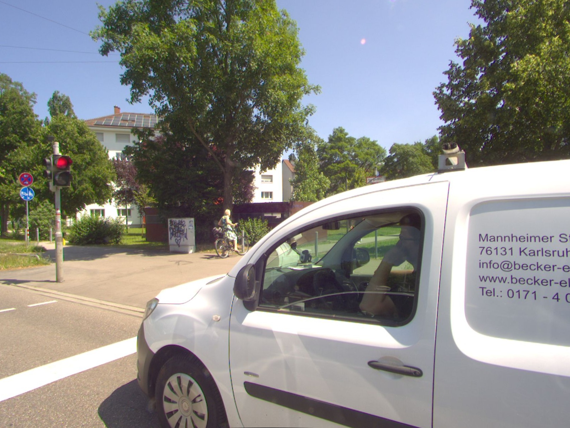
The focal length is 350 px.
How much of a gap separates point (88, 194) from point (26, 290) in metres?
23.1

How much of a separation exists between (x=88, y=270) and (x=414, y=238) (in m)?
10.2

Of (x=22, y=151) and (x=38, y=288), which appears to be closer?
(x=38, y=288)

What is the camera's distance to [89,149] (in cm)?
2906

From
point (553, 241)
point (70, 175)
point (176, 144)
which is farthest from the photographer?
point (176, 144)

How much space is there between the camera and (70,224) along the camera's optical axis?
754 inches

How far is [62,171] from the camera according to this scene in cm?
827

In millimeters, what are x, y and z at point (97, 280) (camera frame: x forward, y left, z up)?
(8382, 4641, -1579)

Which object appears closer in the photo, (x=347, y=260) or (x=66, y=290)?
(x=347, y=260)

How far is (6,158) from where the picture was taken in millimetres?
31689

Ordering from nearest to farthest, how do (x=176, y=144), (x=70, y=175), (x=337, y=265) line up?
1. (x=337, y=265)
2. (x=70, y=175)
3. (x=176, y=144)

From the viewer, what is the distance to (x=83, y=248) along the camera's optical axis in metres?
16.2

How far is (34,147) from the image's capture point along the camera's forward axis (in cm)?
2899

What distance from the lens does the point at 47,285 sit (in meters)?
7.99

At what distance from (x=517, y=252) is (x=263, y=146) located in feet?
49.5

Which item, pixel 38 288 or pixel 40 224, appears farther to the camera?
pixel 40 224

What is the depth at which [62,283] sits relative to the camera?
8234 mm

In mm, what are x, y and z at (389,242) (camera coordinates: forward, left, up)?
(1762, -517, -138)

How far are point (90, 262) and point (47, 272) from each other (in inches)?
68.1

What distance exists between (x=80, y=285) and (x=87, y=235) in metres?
12.9

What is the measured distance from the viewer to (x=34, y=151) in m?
31.3

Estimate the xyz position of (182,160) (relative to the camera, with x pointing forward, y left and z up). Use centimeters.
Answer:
(1552, 461, 231)

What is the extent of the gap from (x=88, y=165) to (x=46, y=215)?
19.4ft
